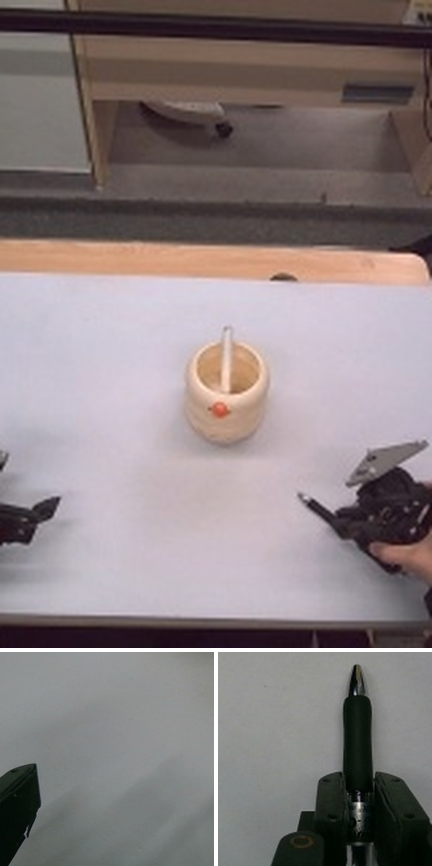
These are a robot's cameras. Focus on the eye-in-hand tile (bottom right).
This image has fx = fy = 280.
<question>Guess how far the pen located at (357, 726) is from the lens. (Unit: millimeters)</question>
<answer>93</answer>
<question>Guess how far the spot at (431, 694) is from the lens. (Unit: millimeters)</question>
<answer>120</answer>
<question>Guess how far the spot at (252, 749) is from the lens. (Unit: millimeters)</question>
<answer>122</answer>
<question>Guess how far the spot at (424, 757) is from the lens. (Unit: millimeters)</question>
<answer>113</answer>
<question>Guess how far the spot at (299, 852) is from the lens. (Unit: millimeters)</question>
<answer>62</answer>
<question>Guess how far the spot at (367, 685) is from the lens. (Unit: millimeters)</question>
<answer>124</answer>
